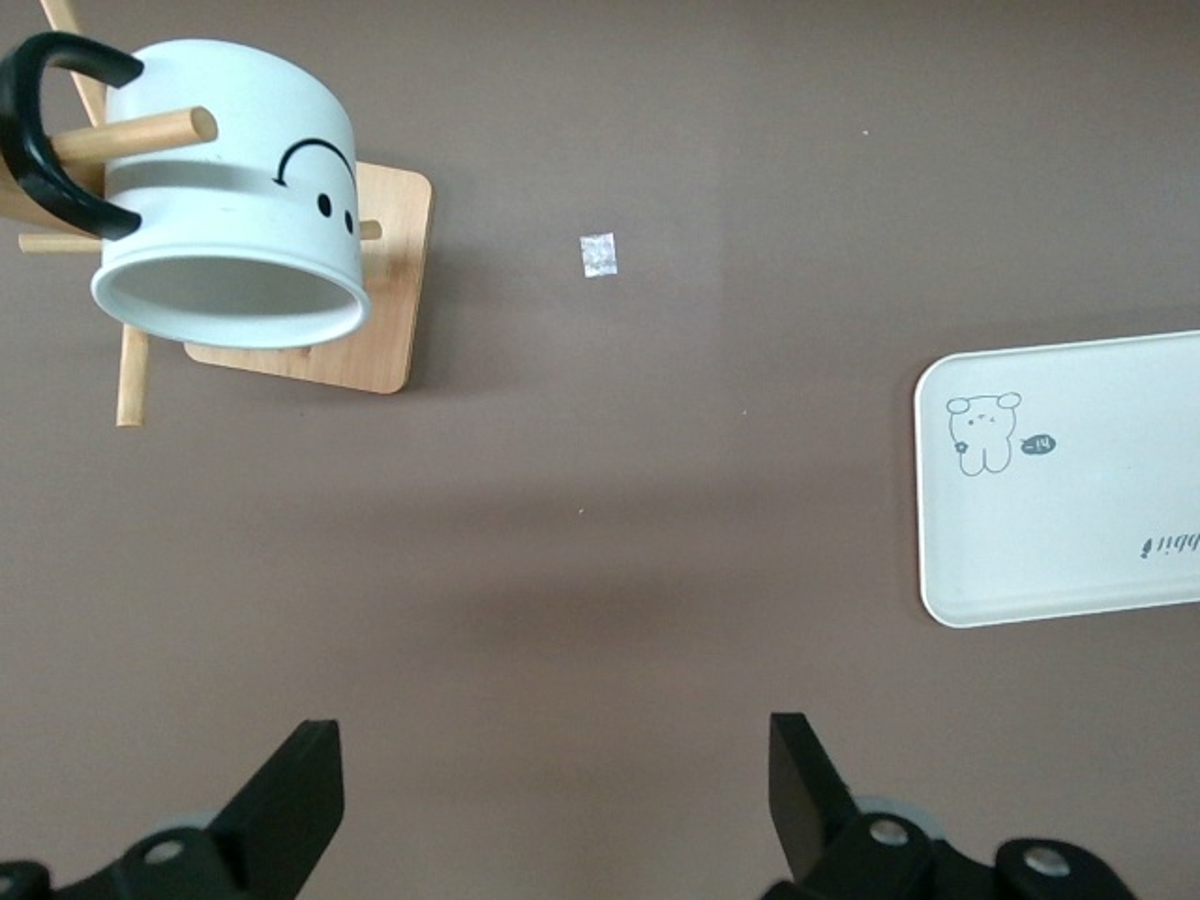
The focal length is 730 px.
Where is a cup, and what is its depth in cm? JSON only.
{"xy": [231, 233], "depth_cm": 24.3}
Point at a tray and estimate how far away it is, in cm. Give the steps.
Position in the image: (1056, 450)
Edges: (1055, 345), (1066, 613)
Apparent span = sqrt((1066 - 1055)^2 + (613 - 345)^2) = 268 px
True span ≈ 21.8 cm
Distance = focal length * true span / apparent span = 730 * 21.8 / 268 = 59.4 cm
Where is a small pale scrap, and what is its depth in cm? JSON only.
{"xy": [597, 248], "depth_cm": 54.0}
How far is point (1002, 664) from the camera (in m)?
0.596
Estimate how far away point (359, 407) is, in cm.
54.8
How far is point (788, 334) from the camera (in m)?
0.554
